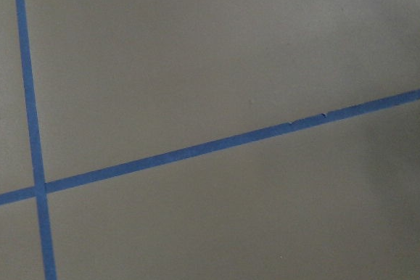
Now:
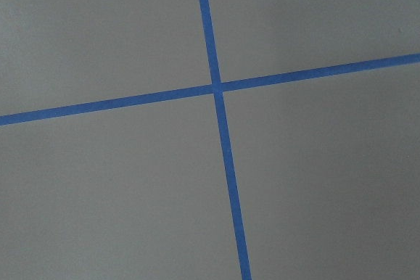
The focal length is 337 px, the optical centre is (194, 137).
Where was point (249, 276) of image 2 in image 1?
out of view
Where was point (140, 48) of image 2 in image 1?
out of view
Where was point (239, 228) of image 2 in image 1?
out of view
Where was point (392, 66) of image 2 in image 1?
[245, 143]
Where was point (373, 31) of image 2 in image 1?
[219, 107]
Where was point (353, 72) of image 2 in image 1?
[200, 155]
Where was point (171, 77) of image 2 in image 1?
out of view
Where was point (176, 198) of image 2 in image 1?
out of view
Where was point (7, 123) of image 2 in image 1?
out of view
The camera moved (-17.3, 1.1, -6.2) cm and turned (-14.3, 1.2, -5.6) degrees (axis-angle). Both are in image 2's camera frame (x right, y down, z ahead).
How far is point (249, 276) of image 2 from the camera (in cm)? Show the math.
In image 1: out of view, so can't triangulate
Estimated depth ≈ 36.5 cm
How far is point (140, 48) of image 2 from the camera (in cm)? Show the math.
In image 1: out of view, so can't triangulate
Estimated depth ≈ 37.1 cm
